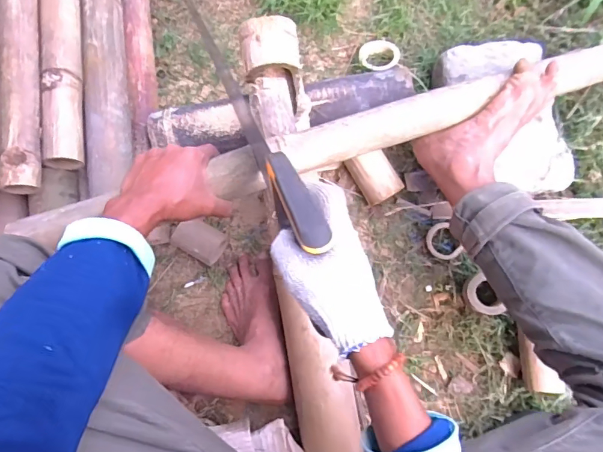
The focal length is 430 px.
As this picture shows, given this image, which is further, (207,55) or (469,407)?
(207,55)

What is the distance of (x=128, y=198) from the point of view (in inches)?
18.44

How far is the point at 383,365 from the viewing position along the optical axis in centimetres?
33.9

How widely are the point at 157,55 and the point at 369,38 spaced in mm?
404

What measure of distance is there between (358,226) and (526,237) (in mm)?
288

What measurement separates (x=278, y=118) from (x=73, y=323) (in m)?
0.38

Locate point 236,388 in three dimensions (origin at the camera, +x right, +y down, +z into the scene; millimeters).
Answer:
(-86, 217, 580)

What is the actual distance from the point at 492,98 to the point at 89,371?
0.60 m

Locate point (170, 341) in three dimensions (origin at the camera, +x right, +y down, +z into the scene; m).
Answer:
(-0.154, 0.137, 0.516)

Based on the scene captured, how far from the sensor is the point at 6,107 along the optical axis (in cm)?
61.8

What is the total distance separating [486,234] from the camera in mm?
554

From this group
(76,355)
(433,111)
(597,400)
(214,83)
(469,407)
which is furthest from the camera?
(214,83)

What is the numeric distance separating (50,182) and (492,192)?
634 millimetres

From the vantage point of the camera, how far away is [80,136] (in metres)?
0.67

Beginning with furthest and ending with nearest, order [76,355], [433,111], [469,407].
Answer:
1. [469,407]
2. [433,111]
3. [76,355]

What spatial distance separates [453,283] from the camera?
28.63 inches

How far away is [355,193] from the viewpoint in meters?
0.76

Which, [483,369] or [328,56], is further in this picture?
[328,56]

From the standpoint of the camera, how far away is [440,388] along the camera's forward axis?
2.293 feet

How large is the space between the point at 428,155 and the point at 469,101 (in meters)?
0.10

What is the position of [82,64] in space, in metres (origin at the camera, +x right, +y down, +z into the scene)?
(-0.349, -0.258, 0.701)

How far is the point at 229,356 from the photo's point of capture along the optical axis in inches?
22.39

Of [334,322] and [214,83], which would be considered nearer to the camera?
[334,322]
